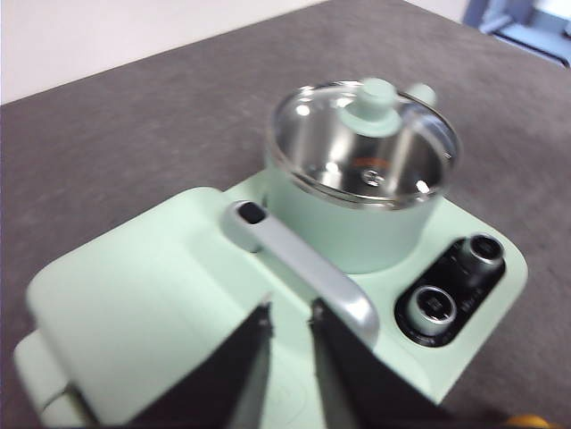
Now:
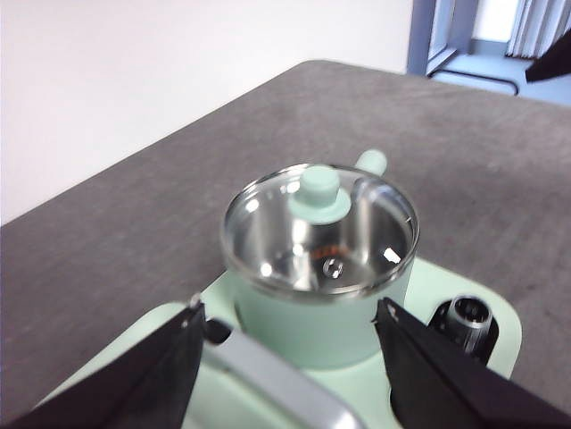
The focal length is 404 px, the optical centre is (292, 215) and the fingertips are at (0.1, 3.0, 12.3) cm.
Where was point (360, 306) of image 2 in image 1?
[387, 217]
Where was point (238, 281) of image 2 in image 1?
[276, 176]
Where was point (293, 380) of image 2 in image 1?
[317, 262]
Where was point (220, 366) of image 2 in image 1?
[251, 245]
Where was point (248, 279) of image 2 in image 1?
[289, 173]
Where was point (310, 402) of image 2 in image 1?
[329, 282]
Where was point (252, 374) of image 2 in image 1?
[280, 253]
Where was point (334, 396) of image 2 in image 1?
[352, 281]
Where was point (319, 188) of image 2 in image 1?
[376, 99]
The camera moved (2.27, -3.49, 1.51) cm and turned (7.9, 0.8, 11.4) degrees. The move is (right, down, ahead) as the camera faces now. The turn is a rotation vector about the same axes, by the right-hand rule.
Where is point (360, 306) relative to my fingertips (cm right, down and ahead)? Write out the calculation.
Match in image 1: (387, 217)
Lens distortion: small
With the camera's turn undone = (387, 217) rotated by (-7.9, -0.8, -11.4) degrees = (386, 254)
Parallax in y = 254 - 306 = -52 px
Pixels from centre = 254 - 215 = 39 px
Depth = (focal length · move down - pixels from centre · move ahead) / parallax = (404 · (-3.49) - 39 · 1.51) / (-52) = (-1409.96 - 58.89) / (-52) = -1468.85 / (-52) = 28.2 cm
Right of the camera = (x - centre x) · depth / focal length = (360 - 292) · 28.2 / 404 = 4.7 cm
Down from the camera = (y - centre y) · depth / focal length = (306 - 215) · 28.2 / 404 = 6.4 cm
From the fingertips = (right, down, depth) - fingertips = (4.7, 6.4, 28.2) - (0.1, 3.0, 12.3) = (4.6, 3.4, 15.9) cm
Between the fingers? no
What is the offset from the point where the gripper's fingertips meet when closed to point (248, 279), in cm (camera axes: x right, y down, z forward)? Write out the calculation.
Match in image 1: (289, 173)
Lens distortion: small
With the camera's turn undone = (289, 173) rotated by (-7.9, -0.8, -11.4) degrees = (281, 230)
Parallax in y = 230 - 279 = -49 px
Pixels from centre = 230 - 215 = 15 px
Depth = (focal length · move down - pixels from centre · move ahead) / parallax = (404 · (-3.49) - 15 · 1.51) / (-49) = (-1409.96 - 22.65) / (-49) = -1432.61 / (-49) = 29.2 cm
Right of the camera = (x - centre x) · depth / focal length = (248 - 292) · 29.2 / 404 = -3.2 cm
Down from the camera = (y - centre y) · depth / focal length = (279 - 215) · 29.2 / 404 = 4.6 cm
From the fingertips = (right, down, depth) - fingertips = (-3.2, 4.6, 29.2) - (0.1, 3.0, 12.3) = (-3.3, 1.6, 16.9) cm
Between the fingers? no
